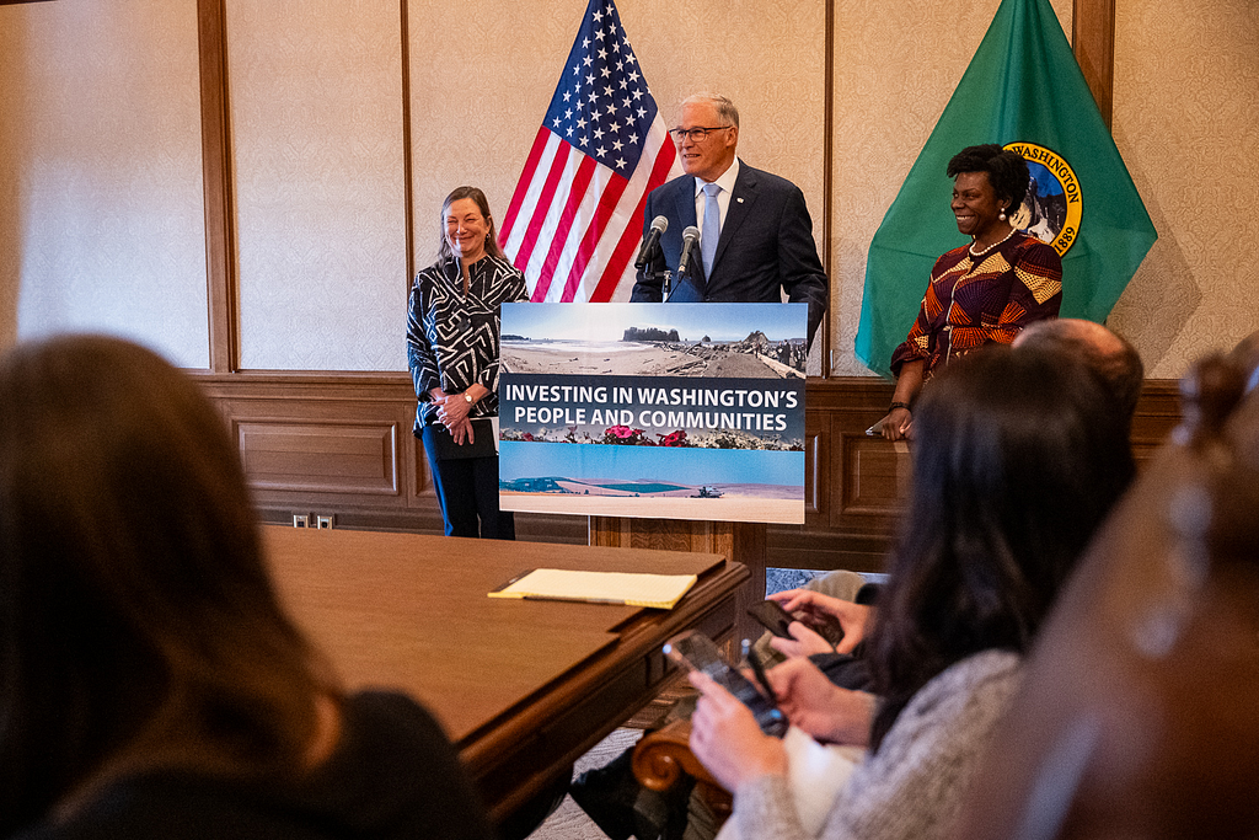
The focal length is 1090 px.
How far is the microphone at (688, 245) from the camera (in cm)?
337.8
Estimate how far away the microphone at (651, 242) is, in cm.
336.7
